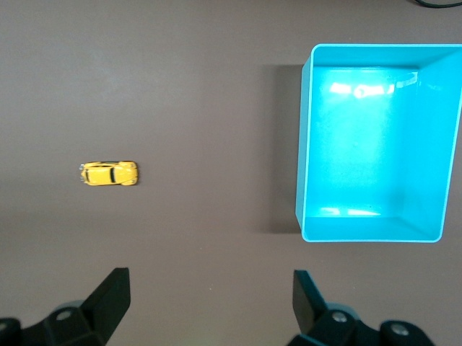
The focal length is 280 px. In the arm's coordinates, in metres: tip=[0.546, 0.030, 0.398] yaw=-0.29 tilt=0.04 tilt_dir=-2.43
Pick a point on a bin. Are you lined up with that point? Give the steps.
Bin: pixel (368, 229)
Spot straight below the gripper: (229, 173)
Offset right in the image ≈ 0.257 m
Offset up in the image ≈ -0.100 m
Image right, in the arm's axes = (cos(yaw), sin(yaw)) = (cos(-0.29), sin(-0.29)) = (0.958, -0.286)
Image up, in the arm's axes = (-sin(yaw), cos(yaw)) = (0.286, 0.958)
Move = offset right × image right + offset up × image up = 0.257 × (0.958, -0.286) + (-0.100) × (0.286, 0.958) = (0.218, -0.169) m
Target = tip + move = (0.546, 0.030) + (0.218, -0.169) = (0.764, -0.139) m
Distance to move = √(0.218² + (-0.169)²) = 0.276 m
Lined up (within 0.02 m)? 0.276 ≥ 0.02, so no
